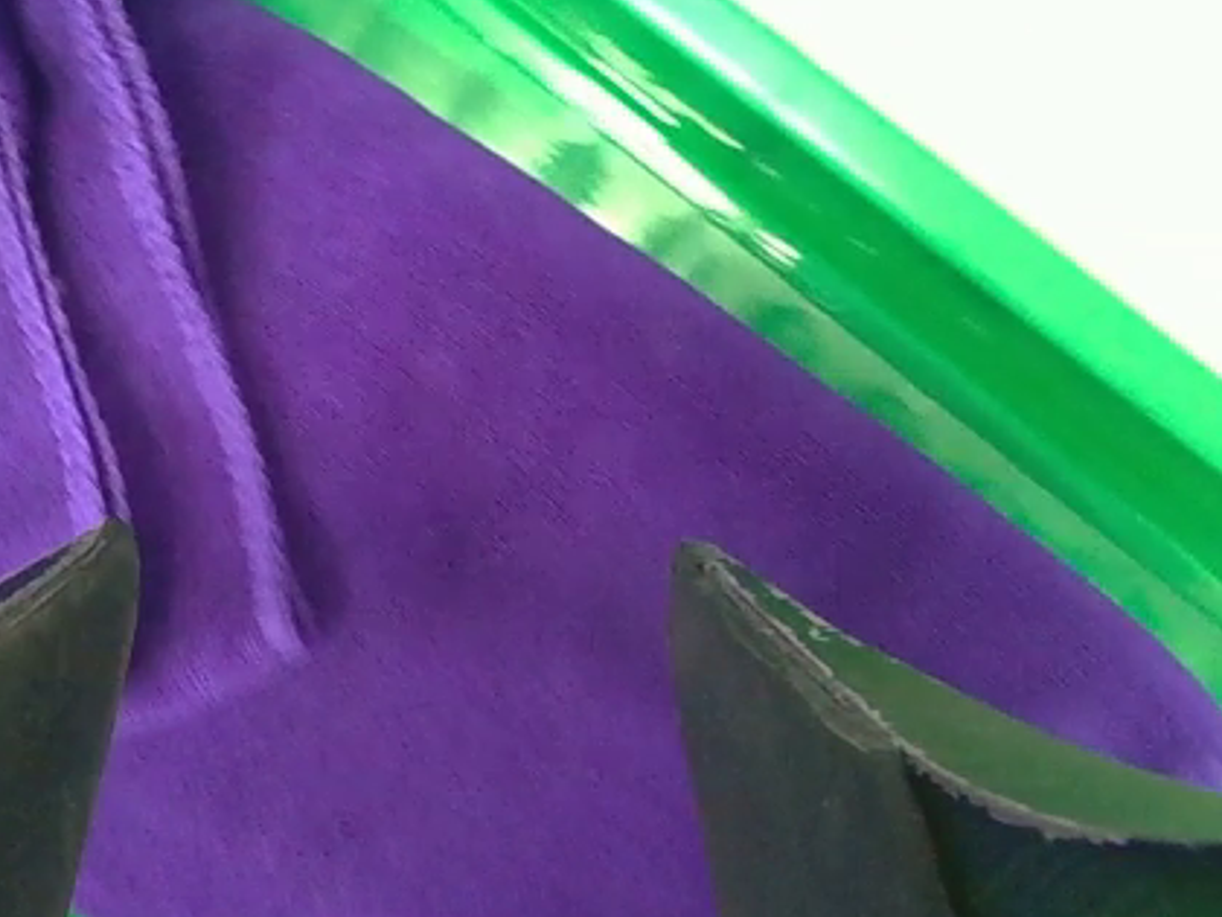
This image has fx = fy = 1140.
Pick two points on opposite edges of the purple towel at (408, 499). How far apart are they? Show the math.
Physical span ≈ 17.1 cm
Opposite edges: (89, 915), (609, 238)
Span in pixels = √((609 − 89)² + (915 − 238)²) = 854 px
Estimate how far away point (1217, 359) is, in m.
0.22
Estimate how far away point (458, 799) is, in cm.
21.7
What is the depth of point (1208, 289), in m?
0.22
